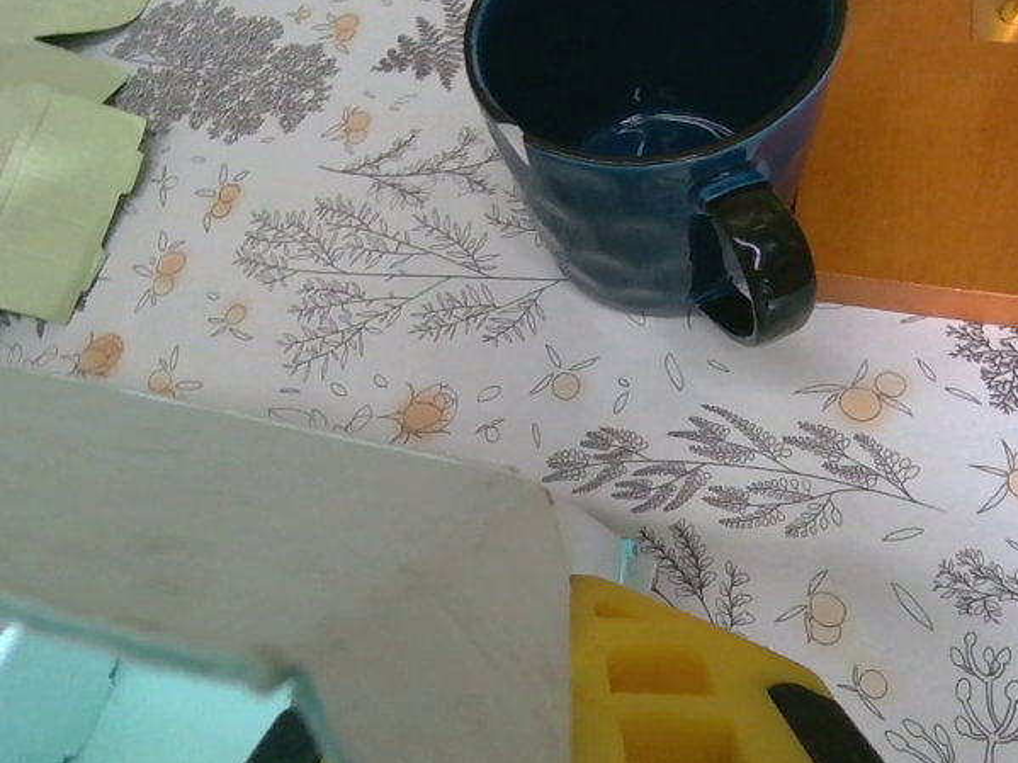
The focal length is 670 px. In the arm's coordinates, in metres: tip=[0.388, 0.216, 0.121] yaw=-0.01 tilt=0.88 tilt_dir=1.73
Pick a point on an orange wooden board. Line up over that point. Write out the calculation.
Orange wooden board: at (942, 204)
Going straight down, the gripper lands at: (629, 634)
Offset right in the image ≈ 0.104 m
Offset up in the image ≈ 0.116 m
Image right, in the arm's axes = (cos(yaw), sin(yaw)) = (cos(-0.01), sin(-0.01)) = (1.000, -0.010)
Image up, in the arm's axes = (-sin(yaw), cos(yaw)) = (0.010, 1.000)
Move = offset right · image right + offset up · image up = 0.104 · (1.000, -0.010) + 0.116 · (0.010, 1.000) = (0.105, 0.115) m
New position = tip + move = (0.388, 0.216) + (0.105, 0.115) = (0.493, 0.331) m
Length of the move = √(0.105² + 0.115²) = 0.156 m
Lined up already (within 0.02 m)? 0.156 ≥ 0.02, so no
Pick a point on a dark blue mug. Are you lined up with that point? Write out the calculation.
Dark blue mug: at (648, 85)
Going straight down, the gripper lands at: (629, 634)
Offset right in the image ≈ 0.020 m
Offset up in the image ≈ 0.167 m
Image right, in the arm's axes = (cos(yaw), sin(yaw)) = (cos(-0.01), sin(-0.01)) = (1.000, -0.010)
Image up, in the arm's axes = (-sin(yaw), cos(yaw)) = (0.010, 1.000)
Move = offset right · image right + offset up · image up = 0.020 · (1.000, -0.010) + 0.167 · (0.010, 1.000) = (0.022, 0.167) m
New position = tip + move = (0.388, 0.216) + (0.022, 0.167) = (0.410, 0.383) m
Length of the move = √(0.022² + 0.167²) = 0.168 m
Lined up (within 0.02 m)? 0.168 ≥ 0.02, so no
